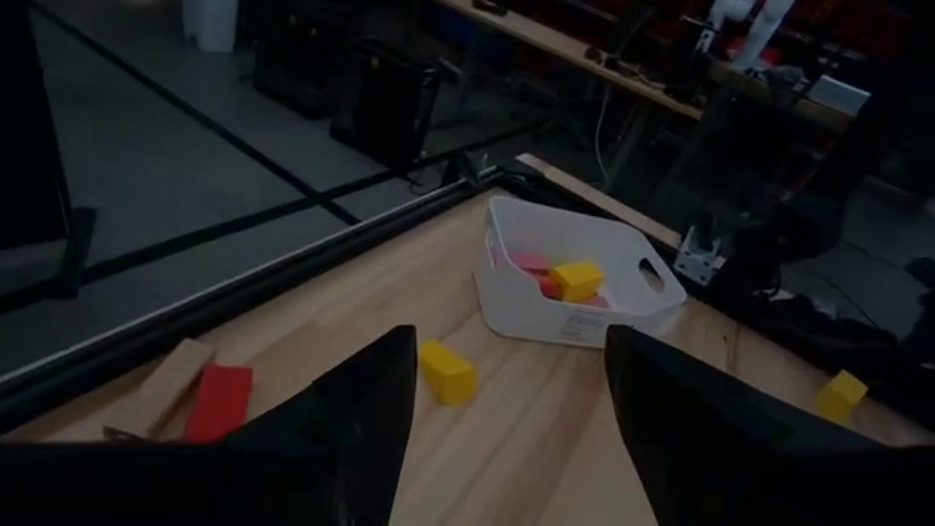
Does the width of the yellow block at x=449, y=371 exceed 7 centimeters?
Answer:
No.
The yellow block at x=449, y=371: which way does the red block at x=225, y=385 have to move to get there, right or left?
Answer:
right
